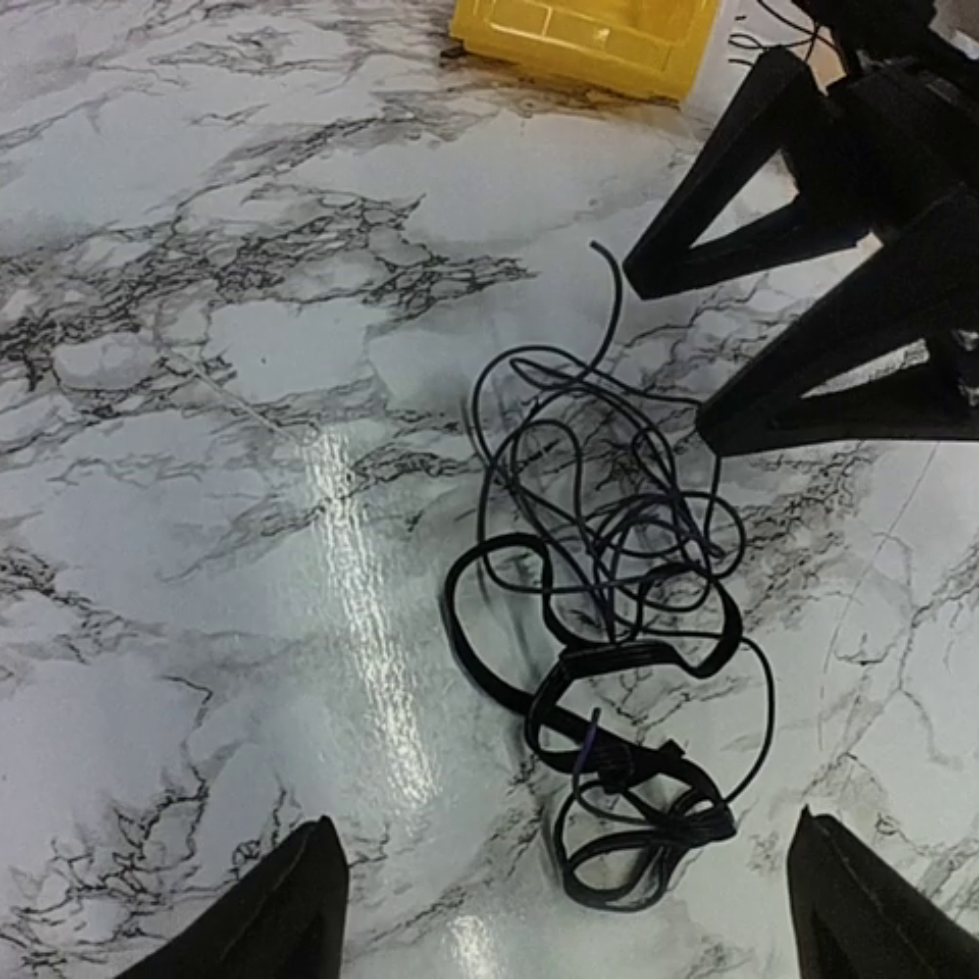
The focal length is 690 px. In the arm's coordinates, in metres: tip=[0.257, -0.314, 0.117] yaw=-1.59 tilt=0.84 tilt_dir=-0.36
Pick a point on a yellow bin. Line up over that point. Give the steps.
Yellow bin: pixel (623, 45)
Going straight down, the gripper lands at: (443, 801)
Offset right in the picture ≈ 0.060 m
Offset up in the picture ≈ 0.318 m
Picture right, in the arm's axes = (cos(yaw), sin(yaw)) = (cos(-1.59), sin(-1.59)) = (-0.019, -1.000)
Picture up, in the arm's axes = (-sin(yaw), cos(yaw)) = (1.000, -0.019)
Move = offset right × picture right + offset up × picture up = 0.060 × (-0.019, -1.000) + 0.318 × (1.000, -0.019) = (0.317, -0.066) m
New position = tip + move = (0.257, -0.314) + (0.317, -0.066) = (0.574, -0.380) m
Distance to move = √(0.317² + (-0.066)²) = 0.324 m
Already lined up (within 0.02 m)? 0.324 ≥ 0.02, so no
